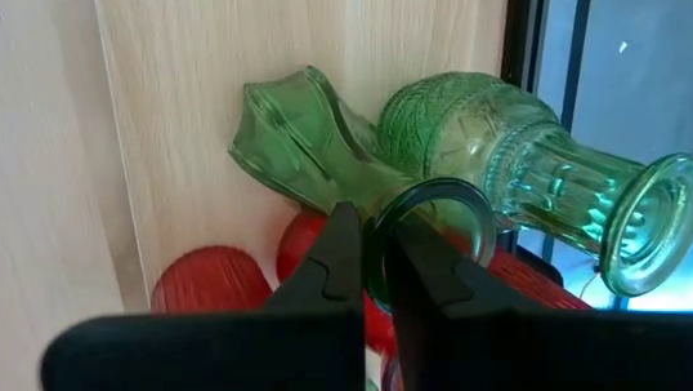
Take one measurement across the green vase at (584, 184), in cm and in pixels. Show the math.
True span ≈ 13.2 cm
Opposite edges: (411, 85), (689, 245)
Span in pixels = √((689 - 411)² + (245 - 85)²) = 321 px
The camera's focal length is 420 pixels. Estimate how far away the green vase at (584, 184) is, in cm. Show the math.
Distance = focal length · true span / span in pixels = 420 · 13.2 / 321 = 17.3 cm
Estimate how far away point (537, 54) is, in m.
0.32
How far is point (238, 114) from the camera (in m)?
0.20
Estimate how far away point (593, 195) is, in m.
0.14
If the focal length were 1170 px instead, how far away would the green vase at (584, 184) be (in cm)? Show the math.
Distance = focal length · true span / span in pixels = 1170 · 13.2 / 321 = 48.1 cm
